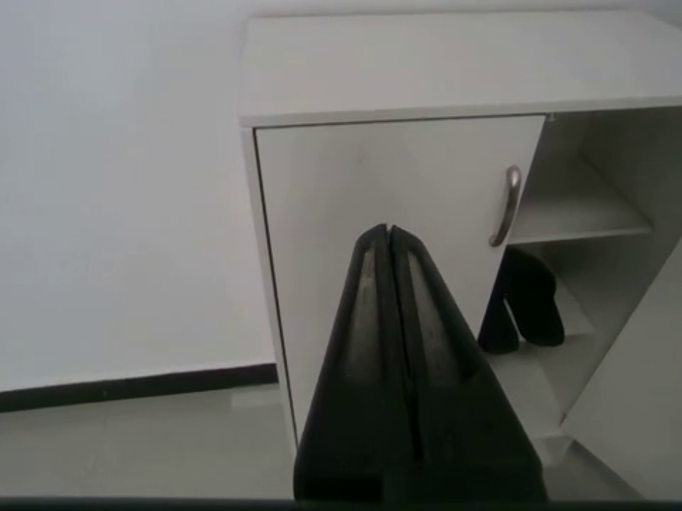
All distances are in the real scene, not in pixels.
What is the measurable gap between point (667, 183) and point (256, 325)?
70.9 centimetres

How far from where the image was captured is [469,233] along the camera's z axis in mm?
448

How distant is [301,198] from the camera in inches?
14.93

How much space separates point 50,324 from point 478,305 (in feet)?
2.44

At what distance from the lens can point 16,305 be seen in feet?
2.62

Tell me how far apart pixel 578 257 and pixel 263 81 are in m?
0.62

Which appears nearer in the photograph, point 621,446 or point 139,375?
point 621,446

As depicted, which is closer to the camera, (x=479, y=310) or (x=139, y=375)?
(x=479, y=310)

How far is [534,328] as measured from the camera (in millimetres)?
726

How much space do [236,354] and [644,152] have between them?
794mm

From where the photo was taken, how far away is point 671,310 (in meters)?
0.58

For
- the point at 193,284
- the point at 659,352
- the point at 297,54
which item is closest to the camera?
the point at 297,54

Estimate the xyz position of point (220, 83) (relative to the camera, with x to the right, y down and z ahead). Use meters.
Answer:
(-0.152, -0.218, 0.594)

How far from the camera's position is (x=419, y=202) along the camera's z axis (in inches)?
16.08

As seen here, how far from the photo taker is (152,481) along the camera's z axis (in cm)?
89.3

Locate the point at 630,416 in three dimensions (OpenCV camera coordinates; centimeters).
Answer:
(44.4, 24.8, 69.9)

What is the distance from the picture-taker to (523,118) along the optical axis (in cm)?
37.4

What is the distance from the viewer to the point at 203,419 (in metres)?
0.98

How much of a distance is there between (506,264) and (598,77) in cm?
44.3

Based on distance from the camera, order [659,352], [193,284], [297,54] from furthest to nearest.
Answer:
[193,284] → [659,352] → [297,54]

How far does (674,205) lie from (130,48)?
2.245 ft

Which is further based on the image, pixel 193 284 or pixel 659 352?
pixel 193 284

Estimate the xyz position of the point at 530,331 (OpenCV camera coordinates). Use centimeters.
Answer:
(29.8, 12.0, 72.5)
